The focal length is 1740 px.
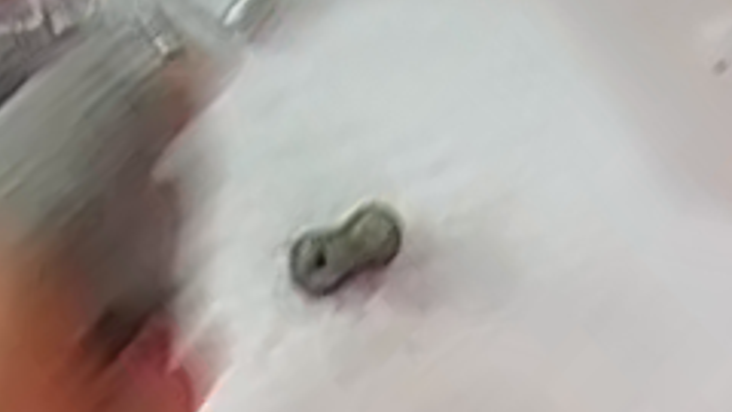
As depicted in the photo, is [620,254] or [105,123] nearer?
[105,123]

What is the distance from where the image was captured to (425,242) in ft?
1.164

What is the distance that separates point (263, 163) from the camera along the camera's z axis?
0.361m

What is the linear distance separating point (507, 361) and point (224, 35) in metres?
0.090

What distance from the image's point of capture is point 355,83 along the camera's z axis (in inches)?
14.42

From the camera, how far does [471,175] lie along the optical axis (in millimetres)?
357

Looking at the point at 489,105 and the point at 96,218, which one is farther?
the point at 489,105

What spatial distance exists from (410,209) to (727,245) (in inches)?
2.56

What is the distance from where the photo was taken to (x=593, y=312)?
34.9 centimetres

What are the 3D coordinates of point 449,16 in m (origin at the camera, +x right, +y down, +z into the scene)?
(0.018, -0.040, 0.369)

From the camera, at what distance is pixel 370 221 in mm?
344

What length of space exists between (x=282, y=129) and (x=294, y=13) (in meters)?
0.027

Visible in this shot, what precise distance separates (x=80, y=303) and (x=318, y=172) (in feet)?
0.473

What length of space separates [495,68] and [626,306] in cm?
5.7

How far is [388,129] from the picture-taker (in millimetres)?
362

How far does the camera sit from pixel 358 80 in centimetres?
36.7

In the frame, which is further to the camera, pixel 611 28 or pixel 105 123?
pixel 611 28

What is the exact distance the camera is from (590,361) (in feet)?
1.138

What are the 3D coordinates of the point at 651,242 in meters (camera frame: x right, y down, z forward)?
(0.058, 0.007, 0.351)

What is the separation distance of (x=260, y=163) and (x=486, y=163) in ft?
0.152

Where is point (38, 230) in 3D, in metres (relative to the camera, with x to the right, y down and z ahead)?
(-0.039, 0.003, 0.212)
